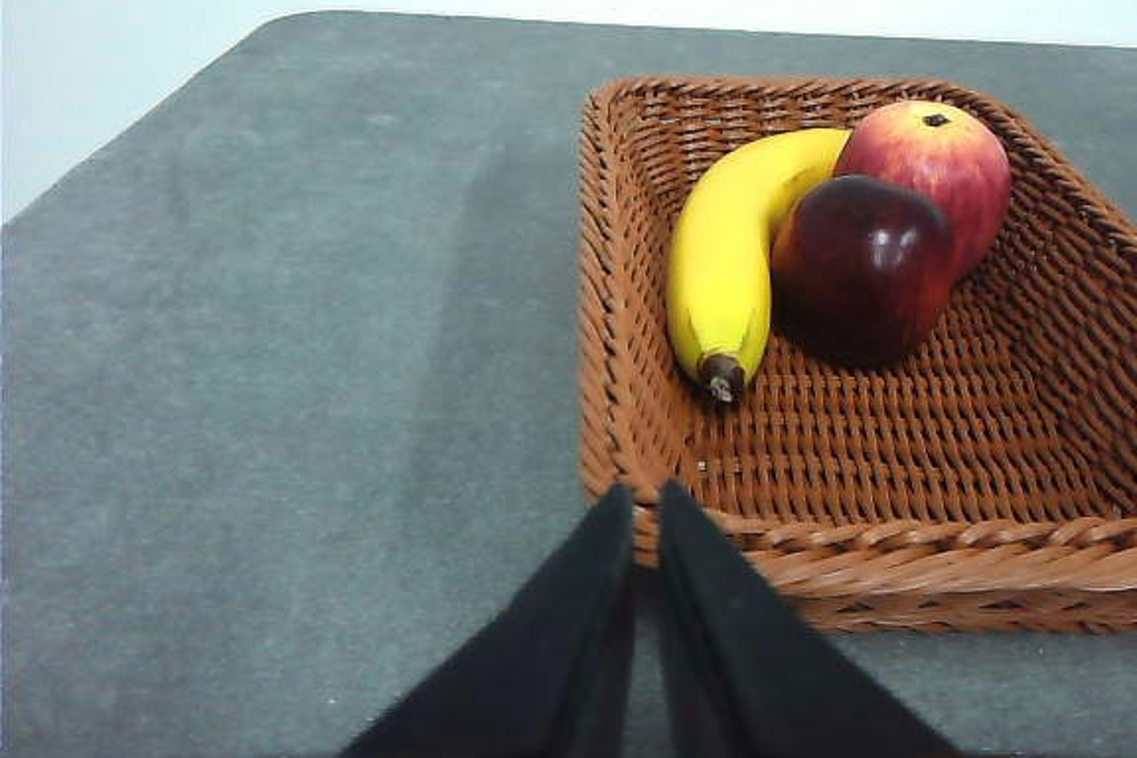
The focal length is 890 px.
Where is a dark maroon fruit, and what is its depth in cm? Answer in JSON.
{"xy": [863, 267], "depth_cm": 29.9}
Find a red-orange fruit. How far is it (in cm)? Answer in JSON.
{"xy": [928, 158], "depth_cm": 33.6}
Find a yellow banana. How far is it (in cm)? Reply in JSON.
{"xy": [729, 255], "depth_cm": 31.4}
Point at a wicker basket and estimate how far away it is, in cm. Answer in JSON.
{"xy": [928, 547], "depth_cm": 19.2}
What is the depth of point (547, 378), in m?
0.33
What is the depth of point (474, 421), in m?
0.31
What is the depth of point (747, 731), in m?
0.07
